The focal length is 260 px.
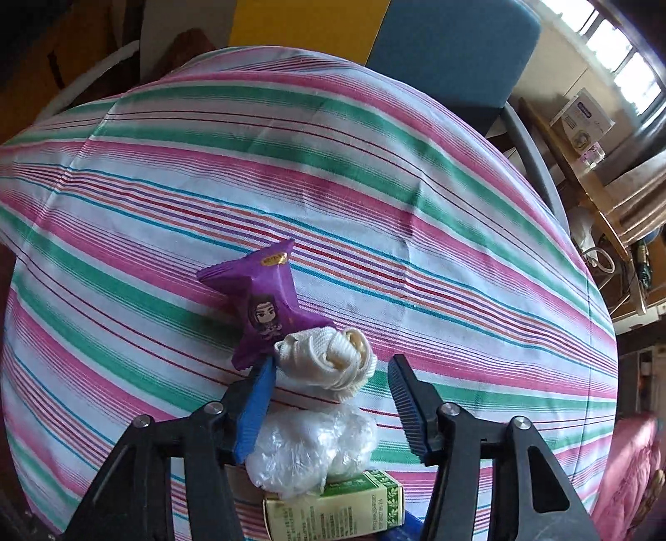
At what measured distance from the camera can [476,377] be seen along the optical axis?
160 millimetres

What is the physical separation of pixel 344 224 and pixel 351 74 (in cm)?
13.2

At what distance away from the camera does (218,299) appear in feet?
0.464

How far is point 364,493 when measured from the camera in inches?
3.80

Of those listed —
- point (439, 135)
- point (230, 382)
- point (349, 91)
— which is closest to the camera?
point (230, 382)

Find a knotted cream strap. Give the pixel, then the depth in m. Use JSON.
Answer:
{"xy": [333, 357], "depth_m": 0.106}

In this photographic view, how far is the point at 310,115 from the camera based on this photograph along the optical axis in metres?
0.156

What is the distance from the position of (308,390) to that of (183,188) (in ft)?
0.536

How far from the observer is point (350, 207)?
0.576 ft

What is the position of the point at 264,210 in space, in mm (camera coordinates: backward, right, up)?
(-163, -45, 54)

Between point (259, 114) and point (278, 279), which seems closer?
point (278, 279)

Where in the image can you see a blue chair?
(453,54)

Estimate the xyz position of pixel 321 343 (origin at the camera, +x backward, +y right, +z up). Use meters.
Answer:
(-0.107, -0.004, -0.022)

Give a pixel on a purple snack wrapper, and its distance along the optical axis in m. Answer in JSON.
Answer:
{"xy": [266, 303], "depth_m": 0.114}

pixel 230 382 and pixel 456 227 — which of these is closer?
pixel 230 382

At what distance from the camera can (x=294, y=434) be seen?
0.106 meters

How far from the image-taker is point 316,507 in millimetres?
91

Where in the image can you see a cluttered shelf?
(590, 137)

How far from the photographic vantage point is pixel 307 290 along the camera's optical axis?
15.5 cm

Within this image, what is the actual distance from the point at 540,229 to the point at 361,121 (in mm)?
229

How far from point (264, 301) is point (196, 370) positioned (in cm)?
6.3

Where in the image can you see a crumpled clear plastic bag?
[316, 449]
